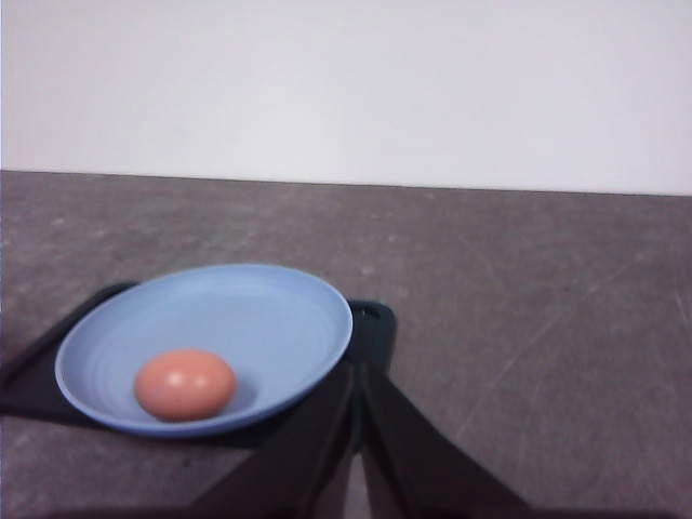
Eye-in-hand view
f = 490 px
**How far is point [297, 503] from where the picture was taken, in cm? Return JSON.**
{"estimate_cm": 6.6}

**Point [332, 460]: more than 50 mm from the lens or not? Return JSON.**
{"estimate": true}

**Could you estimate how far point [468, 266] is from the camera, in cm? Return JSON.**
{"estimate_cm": 50.0}

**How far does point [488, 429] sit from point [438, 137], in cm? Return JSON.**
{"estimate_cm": 49.1}

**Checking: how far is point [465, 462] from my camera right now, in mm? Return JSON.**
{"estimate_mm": 77}

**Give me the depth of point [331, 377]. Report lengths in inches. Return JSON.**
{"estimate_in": 4.4}

